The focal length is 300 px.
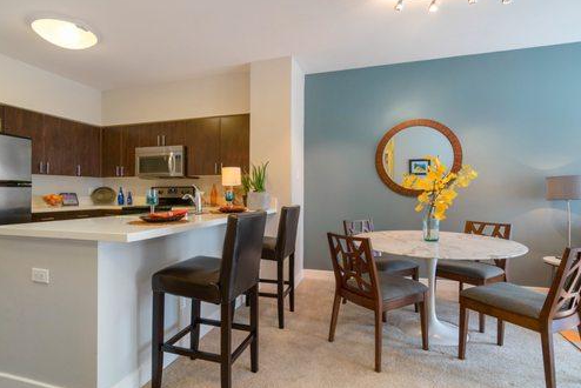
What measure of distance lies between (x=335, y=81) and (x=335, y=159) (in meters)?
1.00

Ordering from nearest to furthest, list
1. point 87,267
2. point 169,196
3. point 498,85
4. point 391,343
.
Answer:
1. point 87,267
2. point 391,343
3. point 498,85
4. point 169,196

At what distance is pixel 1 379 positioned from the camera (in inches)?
60.4

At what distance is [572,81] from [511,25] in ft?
3.51

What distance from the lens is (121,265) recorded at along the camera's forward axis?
1.54m

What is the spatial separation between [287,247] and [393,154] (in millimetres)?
1945

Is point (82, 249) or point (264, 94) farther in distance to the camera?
point (264, 94)

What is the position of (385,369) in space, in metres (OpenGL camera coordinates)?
(0.59, -1.10, -1.93)

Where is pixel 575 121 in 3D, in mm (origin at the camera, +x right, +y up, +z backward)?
(2977, 759, -3329)

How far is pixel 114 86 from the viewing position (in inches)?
170

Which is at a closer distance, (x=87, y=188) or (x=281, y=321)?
(x=281, y=321)

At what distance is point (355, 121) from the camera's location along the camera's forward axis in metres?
3.86

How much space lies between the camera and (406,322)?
263cm

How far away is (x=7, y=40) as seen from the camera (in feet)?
9.64

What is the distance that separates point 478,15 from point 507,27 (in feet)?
1.51

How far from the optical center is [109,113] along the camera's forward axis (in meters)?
4.47

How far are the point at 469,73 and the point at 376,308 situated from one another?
3058 millimetres

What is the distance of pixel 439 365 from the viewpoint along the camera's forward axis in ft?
6.55

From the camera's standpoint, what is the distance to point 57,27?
2.32 m

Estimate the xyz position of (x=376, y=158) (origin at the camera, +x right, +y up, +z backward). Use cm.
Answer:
(105, 44, -377)

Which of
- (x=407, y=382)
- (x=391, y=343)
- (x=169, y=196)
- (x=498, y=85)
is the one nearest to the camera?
(x=407, y=382)

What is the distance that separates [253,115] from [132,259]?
239 cm

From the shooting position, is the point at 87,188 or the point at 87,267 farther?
the point at 87,188
